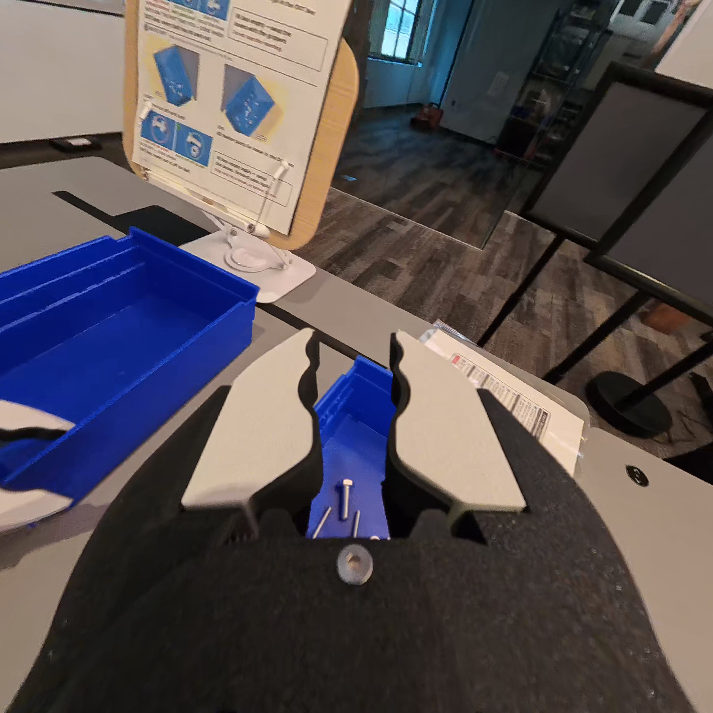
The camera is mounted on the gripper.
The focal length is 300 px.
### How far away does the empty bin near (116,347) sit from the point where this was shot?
The picture puts the empty bin near (116,347) at a depth of 40 centimeters.

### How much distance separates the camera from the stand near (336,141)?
Relative to the camera, the stand near (336,141) sits at a depth of 35 centimeters.

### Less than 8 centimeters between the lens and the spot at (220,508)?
Yes

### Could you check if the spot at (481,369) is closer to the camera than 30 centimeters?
No

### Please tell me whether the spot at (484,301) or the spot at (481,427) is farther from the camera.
Checking the spot at (484,301) against the spot at (481,427), the farther from the camera turns out to be the spot at (484,301).

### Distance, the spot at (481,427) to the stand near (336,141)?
The straight-line distance between the spot at (481,427) and the stand near (336,141) is 39 centimeters.

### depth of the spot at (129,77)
The spot at (129,77) appears at a camera distance of 41 centimeters.

